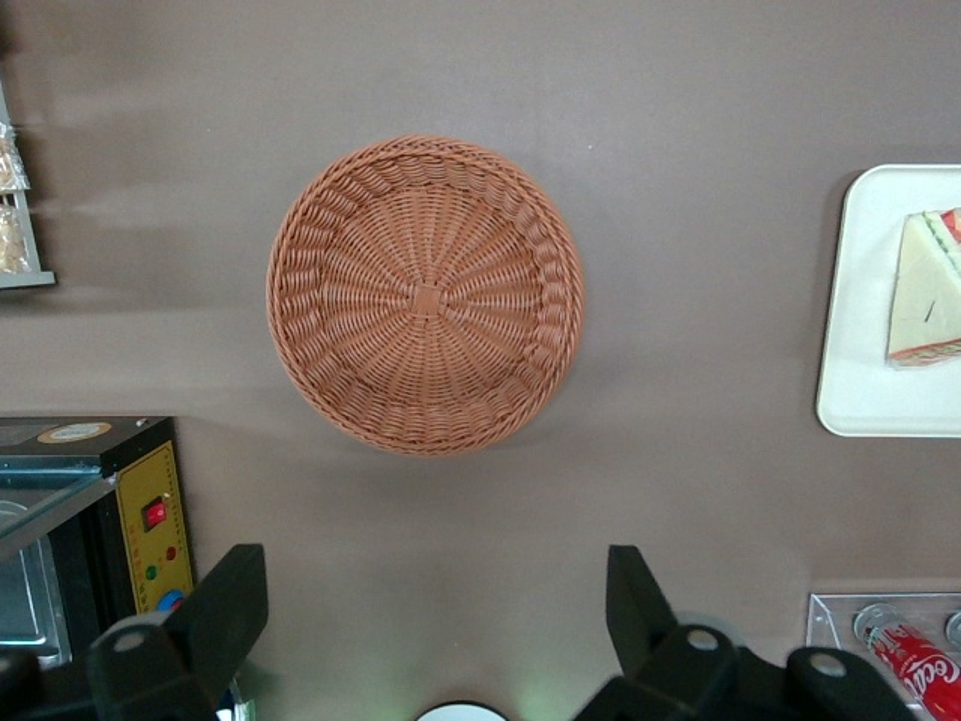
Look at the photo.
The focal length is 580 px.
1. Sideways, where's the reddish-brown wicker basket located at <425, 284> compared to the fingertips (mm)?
43 left
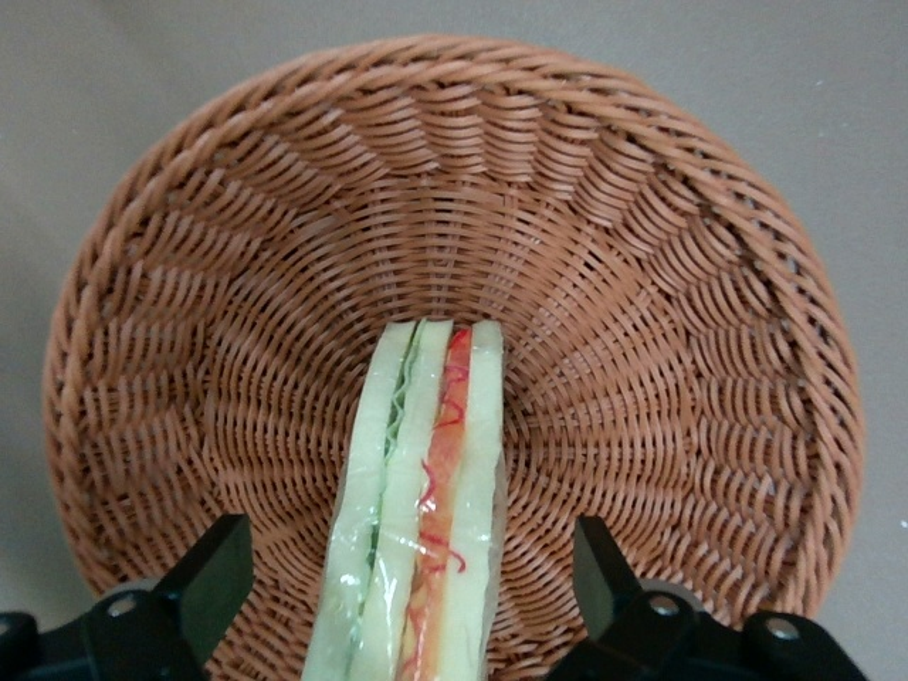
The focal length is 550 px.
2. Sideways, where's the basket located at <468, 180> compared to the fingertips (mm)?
17 right
